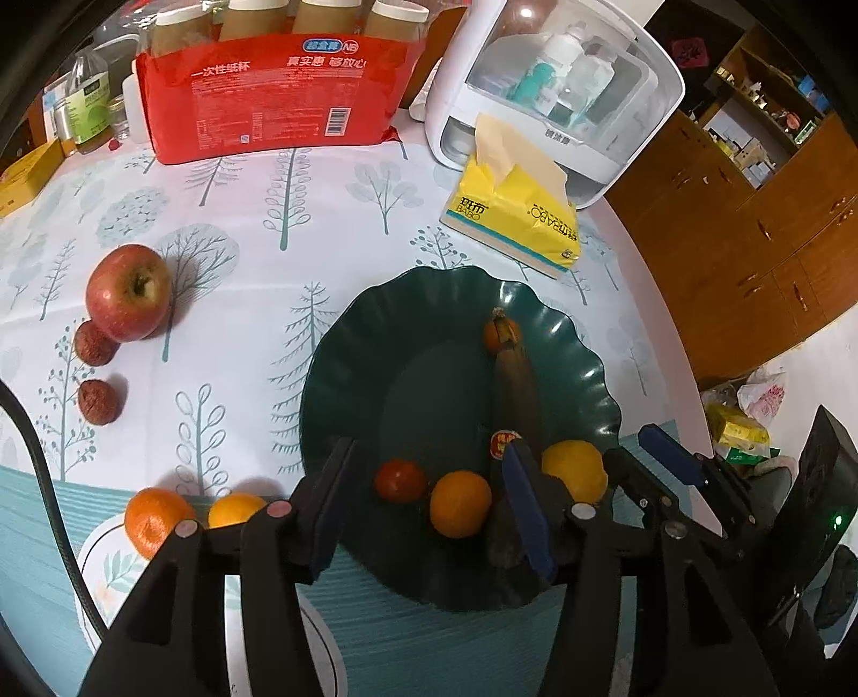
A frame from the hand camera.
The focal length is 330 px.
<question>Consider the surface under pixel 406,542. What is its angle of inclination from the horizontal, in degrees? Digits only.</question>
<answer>23</answer>
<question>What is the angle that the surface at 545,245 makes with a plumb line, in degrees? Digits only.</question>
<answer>6</answer>
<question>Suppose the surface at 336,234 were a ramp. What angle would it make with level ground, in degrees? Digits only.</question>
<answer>0</answer>
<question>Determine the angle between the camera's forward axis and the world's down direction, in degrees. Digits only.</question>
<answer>32</answer>
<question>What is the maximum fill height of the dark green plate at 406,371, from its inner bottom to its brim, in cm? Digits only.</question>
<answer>2.1</answer>
